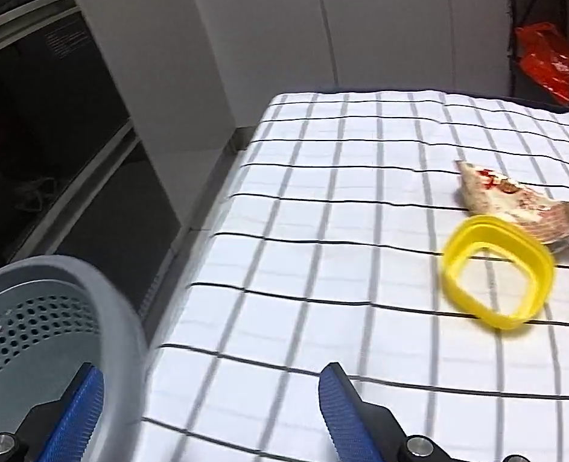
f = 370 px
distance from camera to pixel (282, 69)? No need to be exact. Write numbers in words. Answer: One hundred four centimetres
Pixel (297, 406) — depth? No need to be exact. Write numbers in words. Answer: Seventeen centimetres
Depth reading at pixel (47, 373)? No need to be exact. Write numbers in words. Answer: Thirty-one centimetres
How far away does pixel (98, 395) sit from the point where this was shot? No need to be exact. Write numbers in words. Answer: Nine centimetres
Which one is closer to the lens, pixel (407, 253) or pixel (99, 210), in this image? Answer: Pixel (407, 253)
